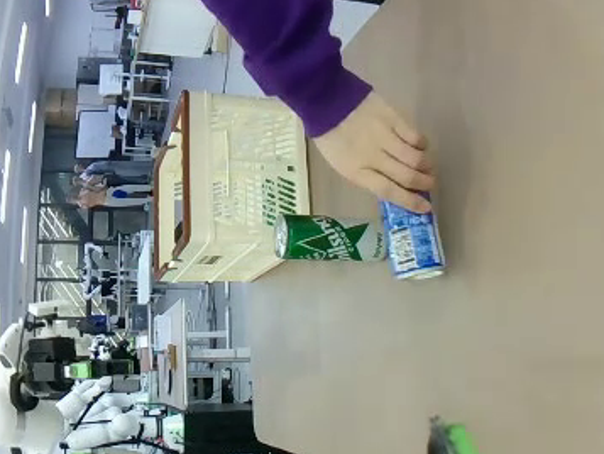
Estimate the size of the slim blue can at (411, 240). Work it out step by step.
Real span ≈ 6.8 cm
Edges: (408, 211), (416, 278)
Span in the image = √((416 - 408)² + (278 - 211)²) = 67 px
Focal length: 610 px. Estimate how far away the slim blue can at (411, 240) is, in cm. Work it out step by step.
Distance from the camera = focal length × real span / span in the image = 610 × 6.8 / 67 = 61.9 cm
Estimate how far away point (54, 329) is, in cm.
95.5
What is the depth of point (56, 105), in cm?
495.5
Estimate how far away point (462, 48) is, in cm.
60.8
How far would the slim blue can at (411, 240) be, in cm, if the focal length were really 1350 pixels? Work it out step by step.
Distance from the camera = focal length × real span / span in the image = 1350 × 6.8 / 67 = 137.0 cm
